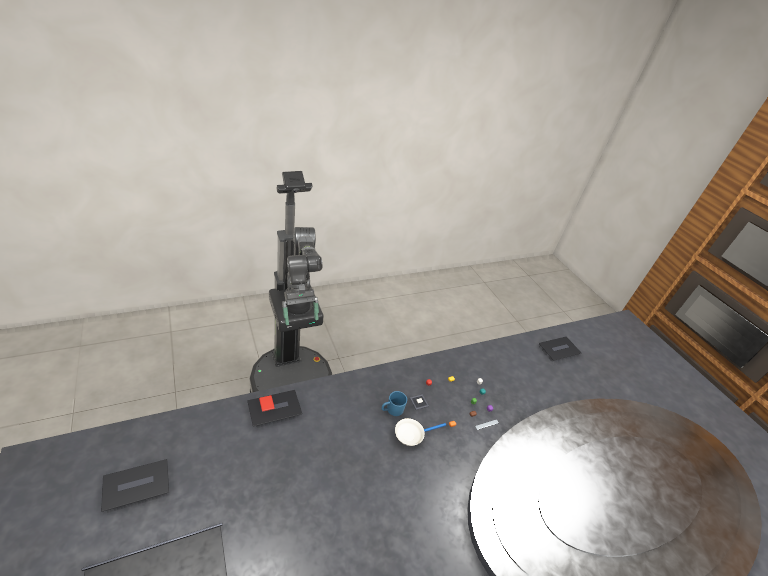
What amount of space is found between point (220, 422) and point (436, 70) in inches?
109.73

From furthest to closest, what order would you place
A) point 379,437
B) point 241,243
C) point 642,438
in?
point 241,243
point 642,438
point 379,437

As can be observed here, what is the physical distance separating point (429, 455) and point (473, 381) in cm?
52.3

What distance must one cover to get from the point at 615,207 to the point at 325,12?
3327mm

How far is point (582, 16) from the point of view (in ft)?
11.249

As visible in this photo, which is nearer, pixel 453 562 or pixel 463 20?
pixel 453 562

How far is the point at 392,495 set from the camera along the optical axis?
1798 millimetres

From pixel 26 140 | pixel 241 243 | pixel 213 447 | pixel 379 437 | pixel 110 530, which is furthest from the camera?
pixel 241 243

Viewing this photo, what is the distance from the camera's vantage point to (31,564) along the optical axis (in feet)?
4.713

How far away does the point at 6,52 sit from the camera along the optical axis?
2.284 metres

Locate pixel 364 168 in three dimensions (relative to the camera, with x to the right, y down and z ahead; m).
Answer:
(-0.157, -0.961, 3.548)

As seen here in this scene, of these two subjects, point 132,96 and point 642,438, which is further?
point 132,96

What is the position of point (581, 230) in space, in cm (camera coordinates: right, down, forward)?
(218.4, -63.6, 487.7)

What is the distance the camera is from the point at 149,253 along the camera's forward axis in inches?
130.08

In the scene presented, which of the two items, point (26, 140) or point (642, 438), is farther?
point (26, 140)

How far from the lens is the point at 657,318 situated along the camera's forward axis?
143.11 inches

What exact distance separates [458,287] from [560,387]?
218.4cm

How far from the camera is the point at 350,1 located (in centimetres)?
274.4

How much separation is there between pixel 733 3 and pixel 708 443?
328.5 centimetres

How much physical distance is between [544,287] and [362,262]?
202.2cm

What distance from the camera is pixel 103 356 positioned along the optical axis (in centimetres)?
319.7

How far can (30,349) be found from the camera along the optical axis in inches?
123.83

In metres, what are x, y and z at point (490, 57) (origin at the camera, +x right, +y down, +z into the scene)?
(0.809, -1.751, 3.351)
